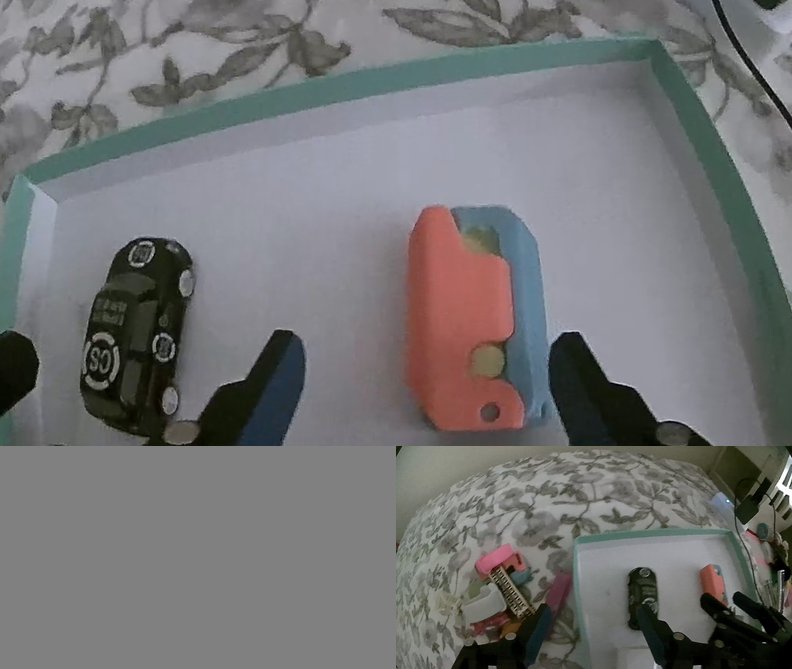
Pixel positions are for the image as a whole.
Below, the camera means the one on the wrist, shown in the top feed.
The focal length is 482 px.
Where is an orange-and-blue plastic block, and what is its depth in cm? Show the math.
Pixel: (471, 317)
Edges: (406, 321), (544, 315)
Size in the image = √((544 − 406)² + (321 − 315)²) = 138 px
Real size ≈ 4.3 cm
Depth = focal length × real size / size in the image = 482 × 4.3 / 138 = 15.0 cm
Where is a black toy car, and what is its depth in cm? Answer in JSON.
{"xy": [134, 333], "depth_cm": 13.5}
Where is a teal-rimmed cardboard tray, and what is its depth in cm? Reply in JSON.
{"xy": [703, 123], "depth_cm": 16.0}
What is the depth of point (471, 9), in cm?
22.8
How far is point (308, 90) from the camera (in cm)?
17.5
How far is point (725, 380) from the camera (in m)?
0.141
